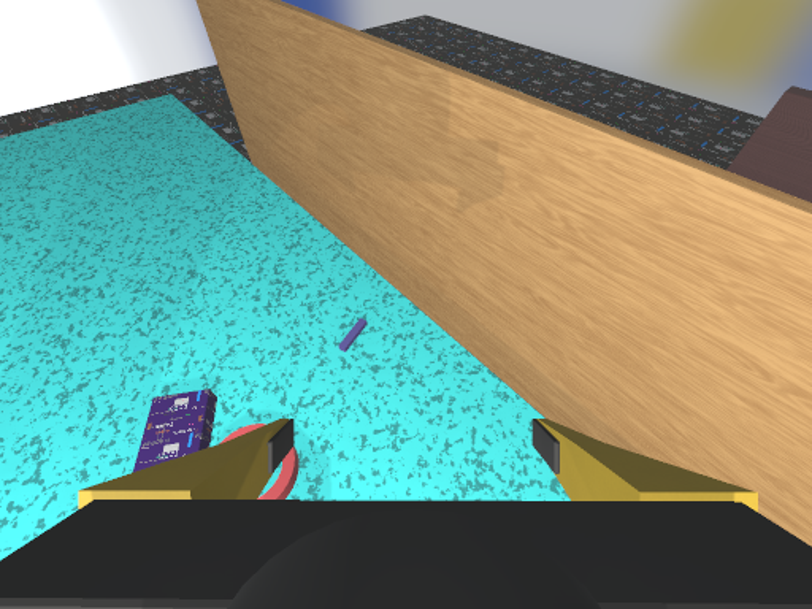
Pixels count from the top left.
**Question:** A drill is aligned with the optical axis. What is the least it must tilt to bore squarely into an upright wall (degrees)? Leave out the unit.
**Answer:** 51

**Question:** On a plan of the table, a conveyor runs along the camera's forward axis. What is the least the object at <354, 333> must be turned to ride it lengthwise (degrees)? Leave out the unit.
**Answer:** 28

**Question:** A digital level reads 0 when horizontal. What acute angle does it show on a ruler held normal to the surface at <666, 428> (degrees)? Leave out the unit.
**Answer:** 0

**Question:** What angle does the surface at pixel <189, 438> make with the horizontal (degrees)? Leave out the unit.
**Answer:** 0

